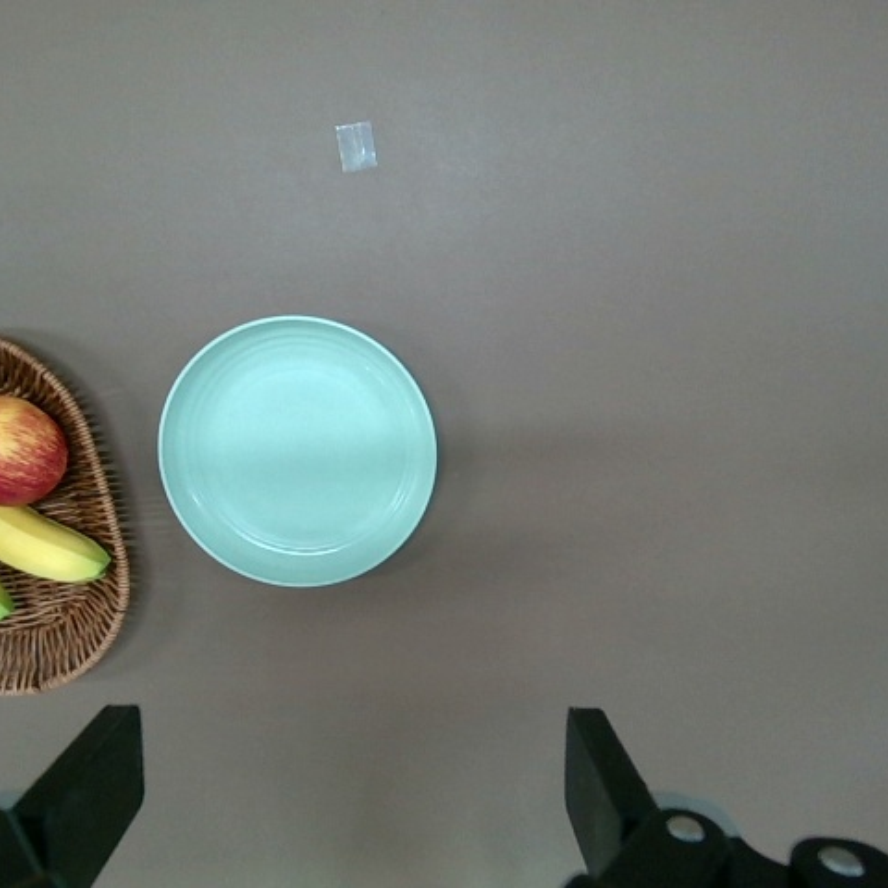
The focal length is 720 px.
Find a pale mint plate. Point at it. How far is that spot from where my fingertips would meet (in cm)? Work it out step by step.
Where the fingertips would meet: at (356, 723), depth: about 16.4 cm
Pale mint plate: at (295, 435), depth: about 52.7 cm
Ahead = object depth - fingertip depth = 52.7 - 16.4 = 36.3 cm
Right of the fingertips: about -6.8 cm
Down from the fingertips: about -7.4 cm
Distance = sqrt(ahead^2 + right^2 + down^2) = sqrt(36.3^2 + (-6.8)^2 + (-7.4)^2) = 37.7 cm
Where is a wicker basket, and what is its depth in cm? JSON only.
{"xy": [60, 628], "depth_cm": 55.3}
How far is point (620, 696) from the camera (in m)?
0.574
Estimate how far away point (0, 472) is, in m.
0.461
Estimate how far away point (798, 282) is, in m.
0.504
